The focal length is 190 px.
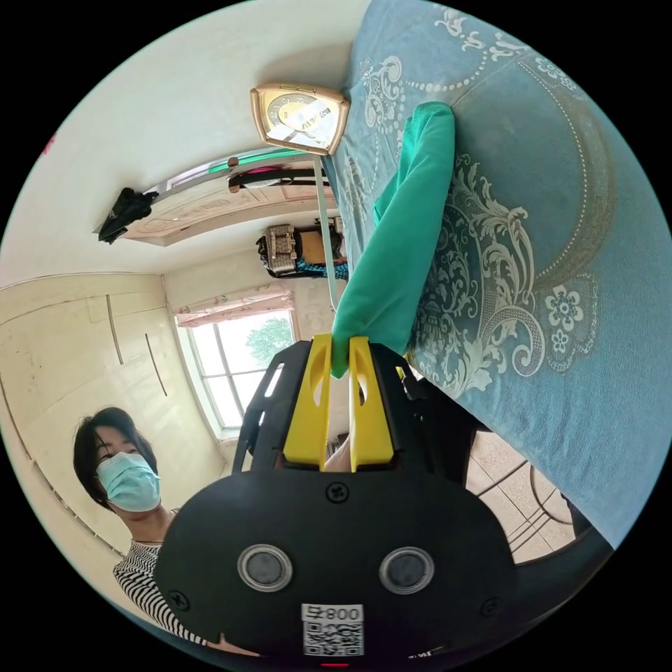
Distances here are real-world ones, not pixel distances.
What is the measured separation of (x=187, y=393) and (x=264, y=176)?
467.5 centimetres

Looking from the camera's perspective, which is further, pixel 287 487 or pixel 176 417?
pixel 176 417

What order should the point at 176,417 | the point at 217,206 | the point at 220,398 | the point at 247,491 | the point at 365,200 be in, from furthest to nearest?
1. the point at 220,398
2. the point at 176,417
3. the point at 217,206
4. the point at 365,200
5. the point at 247,491

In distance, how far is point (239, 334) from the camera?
3.953 metres

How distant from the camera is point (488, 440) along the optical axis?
0.887 m

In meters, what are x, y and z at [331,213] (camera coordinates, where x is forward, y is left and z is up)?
(2.309, 0.064, 1.697)

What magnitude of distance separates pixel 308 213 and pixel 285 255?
65.3 cm

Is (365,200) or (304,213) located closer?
(365,200)

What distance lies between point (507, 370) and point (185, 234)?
3.169 m

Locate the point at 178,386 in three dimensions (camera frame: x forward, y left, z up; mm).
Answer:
(3405, 3501, -1027)

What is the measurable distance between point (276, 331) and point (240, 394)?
6.439 feet

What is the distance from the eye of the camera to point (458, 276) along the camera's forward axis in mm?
282

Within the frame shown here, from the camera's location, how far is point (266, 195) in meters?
1.591

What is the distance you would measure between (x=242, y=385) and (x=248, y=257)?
9.592 feet

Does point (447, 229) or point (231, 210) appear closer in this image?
point (447, 229)

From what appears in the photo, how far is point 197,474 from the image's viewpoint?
10.128ft

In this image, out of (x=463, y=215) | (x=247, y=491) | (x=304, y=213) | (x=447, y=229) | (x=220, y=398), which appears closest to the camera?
(x=247, y=491)

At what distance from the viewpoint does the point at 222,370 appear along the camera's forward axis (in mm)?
4207

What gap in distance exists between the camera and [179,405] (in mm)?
3302

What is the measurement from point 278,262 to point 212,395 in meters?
3.956

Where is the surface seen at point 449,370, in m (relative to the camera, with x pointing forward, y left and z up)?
(0.336, -0.217, -0.058)

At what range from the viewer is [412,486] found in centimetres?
4.5

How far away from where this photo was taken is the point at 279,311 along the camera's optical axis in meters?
3.565
